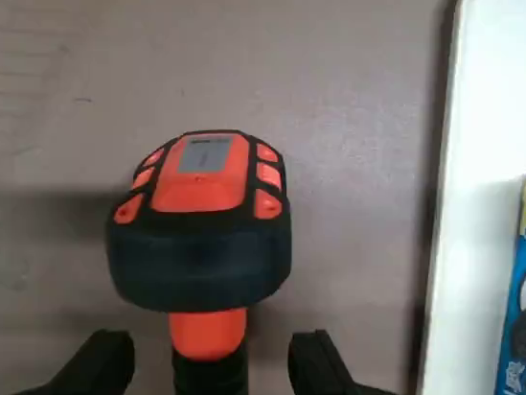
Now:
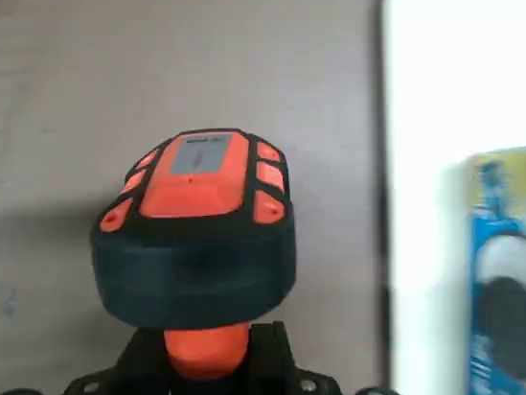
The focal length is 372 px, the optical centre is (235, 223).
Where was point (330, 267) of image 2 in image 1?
[366, 274]
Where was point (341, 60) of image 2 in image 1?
[402, 60]
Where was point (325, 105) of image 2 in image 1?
[380, 105]
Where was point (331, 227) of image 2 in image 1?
[373, 233]
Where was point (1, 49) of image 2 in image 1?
[45, 8]
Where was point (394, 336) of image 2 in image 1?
[424, 354]
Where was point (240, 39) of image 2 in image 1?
[299, 27]
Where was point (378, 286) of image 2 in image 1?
[415, 298]
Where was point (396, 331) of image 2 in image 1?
[427, 348]
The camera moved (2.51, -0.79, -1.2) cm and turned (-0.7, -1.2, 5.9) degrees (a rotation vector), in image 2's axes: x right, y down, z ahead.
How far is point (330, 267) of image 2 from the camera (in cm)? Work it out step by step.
In image 1: (366, 274)
Lens distortion: small
Corrected for the turn = (366, 274) rotated by (0.7, 1.2, -5.9) degrees = (379, 256)
Disparity in x = 379 - 330 = 49 px
Pixels from centre = 379 - 235 = 144 px
Depth = (focal length * move right - pixels from centre * move ahead) / disparity = (372 * 2.51 - 144 * (-1.2)) / 49 = (933.72 - (-172.8)) / 49 = 1106.52 / 49 = 22.6 cm
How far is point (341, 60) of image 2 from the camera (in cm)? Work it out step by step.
In image 1: (402, 60)
Lens distortion: small
Corrected for the turn = (402, 60) rotated by (0.7, 1.2, -5.9) degrees = (394, 36)
Disparity in x = 394 - 341 = 53 px
Pixels from centre = 394 - 235 = 159 px
Depth = (focal length * move right - pixels from centre * move ahead) / disparity = (372 * 2.51 - 159 * (-1.2)) / 53 = (933.72 - (-190.8)) / 53 = 1124.52 / 53 = 21.2 cm
